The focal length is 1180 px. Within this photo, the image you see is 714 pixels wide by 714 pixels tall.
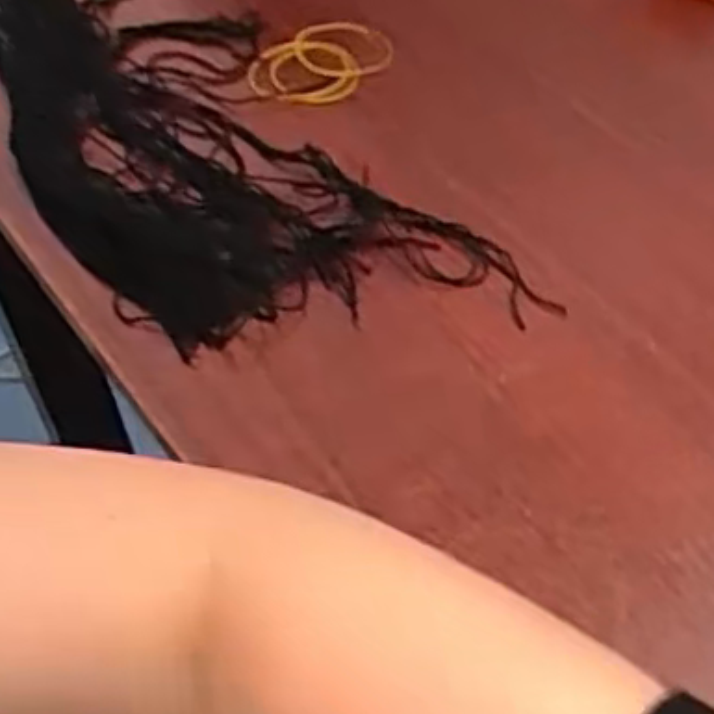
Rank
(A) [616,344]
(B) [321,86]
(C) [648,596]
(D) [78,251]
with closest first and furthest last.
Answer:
(C) [648,596] → (A) [616,344] → (D) [78,251] → (B) [321,86]

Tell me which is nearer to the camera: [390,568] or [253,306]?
[390,568]

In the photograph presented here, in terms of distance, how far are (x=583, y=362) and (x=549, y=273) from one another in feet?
0.172

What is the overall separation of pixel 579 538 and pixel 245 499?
0.475ft

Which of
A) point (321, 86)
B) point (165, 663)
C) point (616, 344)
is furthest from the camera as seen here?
point (321, 86)

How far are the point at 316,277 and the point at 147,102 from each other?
141 millimetres

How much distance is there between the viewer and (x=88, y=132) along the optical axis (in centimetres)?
55.6

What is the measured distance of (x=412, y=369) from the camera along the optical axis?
0.449 meters

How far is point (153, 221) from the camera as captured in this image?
1.684 feet

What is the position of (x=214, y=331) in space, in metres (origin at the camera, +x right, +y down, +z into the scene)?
(-0.056, -0.010, 0.469)

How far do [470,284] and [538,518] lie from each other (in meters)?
0.117

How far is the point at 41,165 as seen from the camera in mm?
542

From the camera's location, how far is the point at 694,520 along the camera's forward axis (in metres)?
0.406

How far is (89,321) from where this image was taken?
1.563 ft

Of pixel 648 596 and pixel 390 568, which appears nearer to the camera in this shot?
pixel 390 568

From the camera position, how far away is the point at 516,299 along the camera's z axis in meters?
0.477

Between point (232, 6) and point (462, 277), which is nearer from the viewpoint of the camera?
point (462, 277)

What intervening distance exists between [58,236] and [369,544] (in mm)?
267

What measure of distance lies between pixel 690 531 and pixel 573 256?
0.136 m

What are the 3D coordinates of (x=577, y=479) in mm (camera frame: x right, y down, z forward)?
(79, 44, 419)

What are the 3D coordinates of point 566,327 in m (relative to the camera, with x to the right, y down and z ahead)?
(0.082, -0.012, 0.463)

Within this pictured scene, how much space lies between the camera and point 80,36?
0.599m

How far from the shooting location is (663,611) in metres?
0.385
